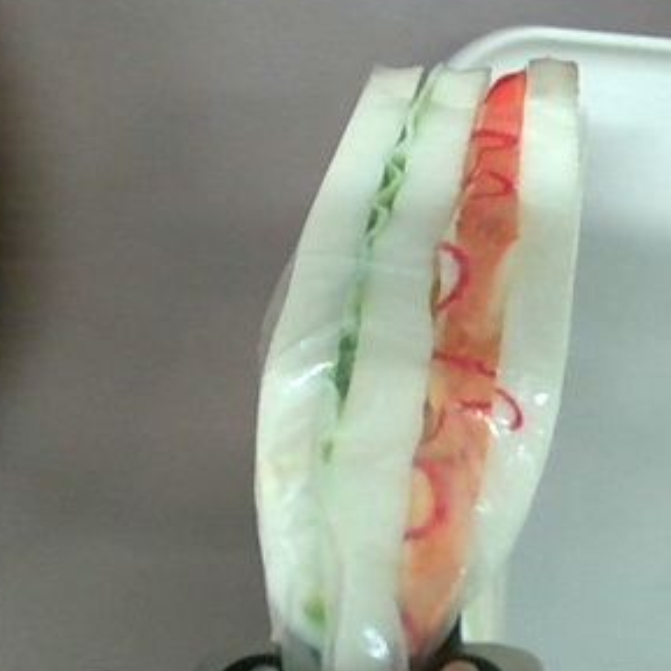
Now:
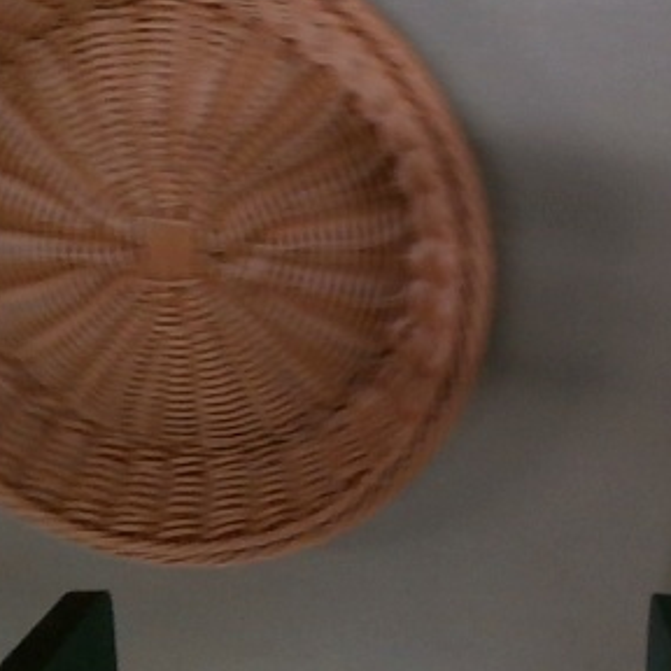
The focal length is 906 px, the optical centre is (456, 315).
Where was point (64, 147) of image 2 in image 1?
out of view
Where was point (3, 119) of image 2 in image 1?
out of view
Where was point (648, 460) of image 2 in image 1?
hidden
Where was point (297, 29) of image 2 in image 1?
out of view
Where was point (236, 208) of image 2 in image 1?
out of view
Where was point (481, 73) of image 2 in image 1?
out of view
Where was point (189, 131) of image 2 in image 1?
out of view
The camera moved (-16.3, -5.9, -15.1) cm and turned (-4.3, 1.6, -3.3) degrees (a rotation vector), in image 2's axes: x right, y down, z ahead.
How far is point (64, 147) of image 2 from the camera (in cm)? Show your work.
Same point in image 1: out of view, so can't triangulate
Depth by eye ≈ 41.1 cm
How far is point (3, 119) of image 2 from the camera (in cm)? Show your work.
Same point in image 1: out of view, so can't triangulate
Depth by eye ≈ 40.9 cm
